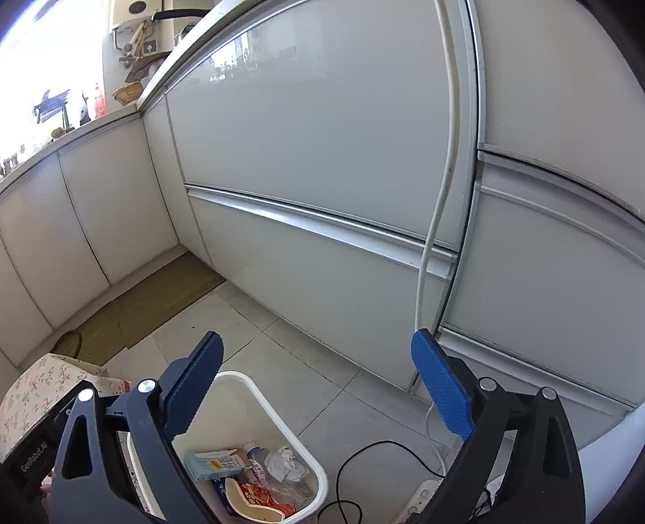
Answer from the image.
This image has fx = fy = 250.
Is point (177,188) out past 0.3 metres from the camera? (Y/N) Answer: Y.
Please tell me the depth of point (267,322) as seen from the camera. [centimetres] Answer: I'd estimate 73.0 centimetres.
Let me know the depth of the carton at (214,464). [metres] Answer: Its depth is about 0.303 metres.
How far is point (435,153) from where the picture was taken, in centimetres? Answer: 19.2 centimetres from the camera.
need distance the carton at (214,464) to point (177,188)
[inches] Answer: It's about 31.2 inches.
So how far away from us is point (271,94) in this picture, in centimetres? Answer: It's roughly 27.4 centimetres from the lens.
